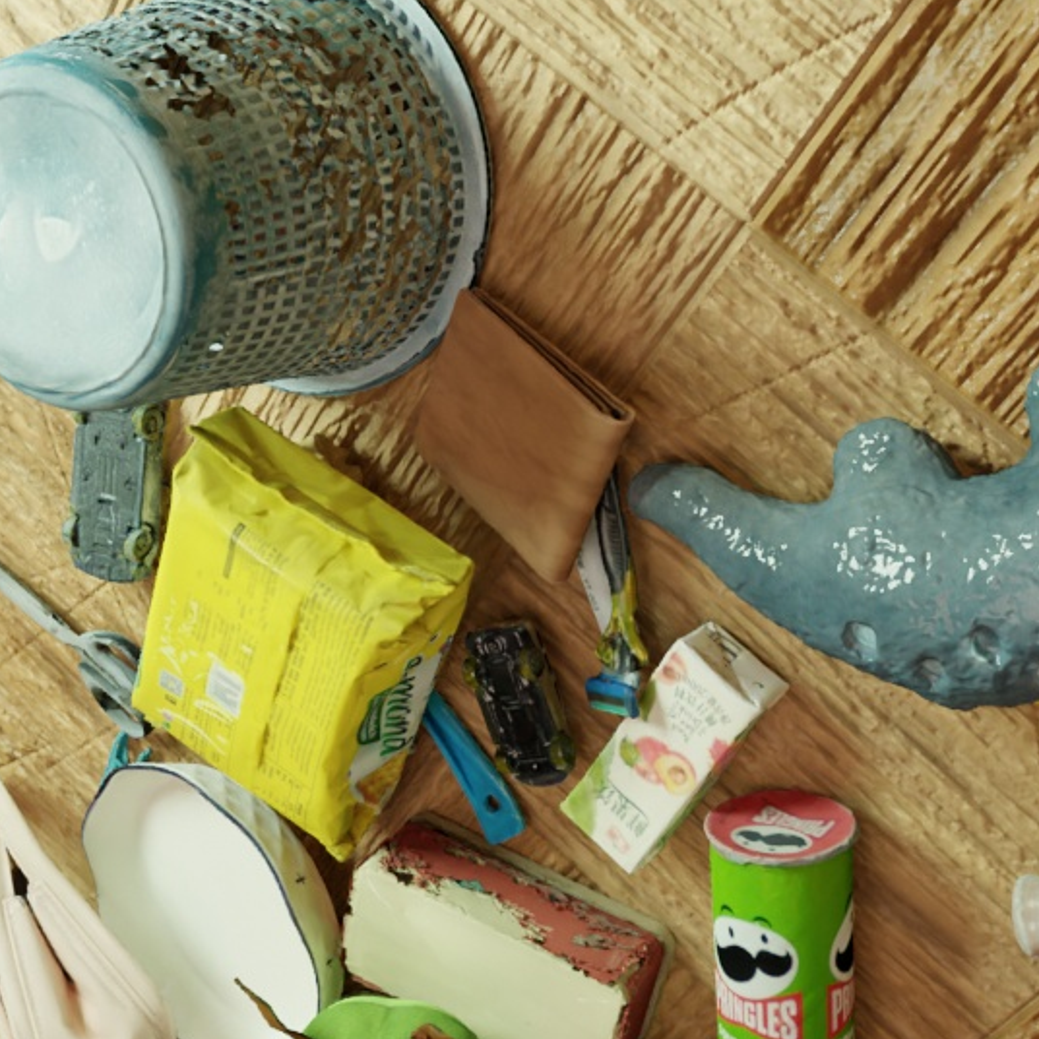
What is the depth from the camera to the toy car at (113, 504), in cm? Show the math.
Edges: (117, 409), (111, 582)
True size parallel to the image plane: about 9.8 cm
Size in pixels = sqrt((117 - 111)^2 + (582 - 409)^2) = 173 px
Focal length: about 1780 px
Distance from the camera = focal length * true size / size in pixels = 1780 * 9.8 / 173 = 100.8 cm
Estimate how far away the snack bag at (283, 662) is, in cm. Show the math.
Edges: (226, 408), (343, 858)
True size parallel to the image plane: about 24.0 cm
Size in pixels = sqrt((343 - 226)^2 + (858 - 408)^2) = 465 px
Distance from the camera = focal length * true size / size in pixels = 1780 * 24.0 / 465 = 91.9 cm
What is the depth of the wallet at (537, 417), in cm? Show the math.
Edges: (468, 289), (557, 582)
True size parallel to the image plane: about 14.7 cm
Size in pixels = sqrt((557 - 468)^2 + (582 - 289)^2) = 306 px
Distance from the camera = focal length * true size / size in pixels = 1780 * 14.7 / 306 = 85.5 cm
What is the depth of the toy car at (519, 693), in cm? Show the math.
Edges: (490, 624), (554, 785)
True size parallel to the image plane: about 8.9 cm
Size in pixels = sqrt((554 - 490)^2 + (785 - 624)^2) = 173 px
Distance from the camera = focal length * true size / size in pixels = 1780 * 8.9 / 173 = 91.6 cm
